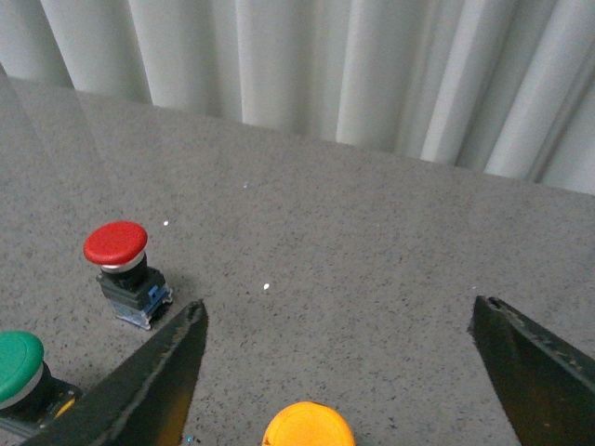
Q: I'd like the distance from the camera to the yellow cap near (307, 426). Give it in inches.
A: 6.1 inches.
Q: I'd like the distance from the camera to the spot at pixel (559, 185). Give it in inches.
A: 18.2 inches.
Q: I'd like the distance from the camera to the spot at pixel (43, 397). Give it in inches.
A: 7.3 inches.
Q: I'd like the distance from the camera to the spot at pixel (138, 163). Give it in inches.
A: 17.7 inches.
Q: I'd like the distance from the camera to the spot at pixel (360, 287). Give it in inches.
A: 12.2 inches.
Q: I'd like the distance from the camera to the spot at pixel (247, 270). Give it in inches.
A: 12.7 inches.
